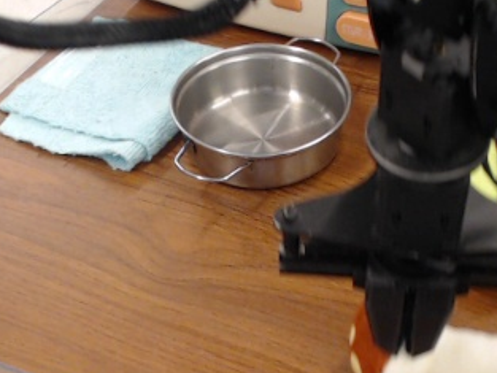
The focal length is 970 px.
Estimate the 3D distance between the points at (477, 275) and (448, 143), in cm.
7.9
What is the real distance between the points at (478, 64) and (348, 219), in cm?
9.9
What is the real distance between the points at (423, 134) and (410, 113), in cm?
0.7
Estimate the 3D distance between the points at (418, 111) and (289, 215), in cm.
7.5
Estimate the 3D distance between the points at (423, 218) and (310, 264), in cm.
5.4
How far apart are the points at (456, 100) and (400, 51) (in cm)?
2.2
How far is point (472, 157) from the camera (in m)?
0.30
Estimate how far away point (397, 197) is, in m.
0.32
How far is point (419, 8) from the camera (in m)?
0.24
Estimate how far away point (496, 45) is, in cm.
25.8
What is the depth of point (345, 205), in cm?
34.8
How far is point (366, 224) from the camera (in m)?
0.34
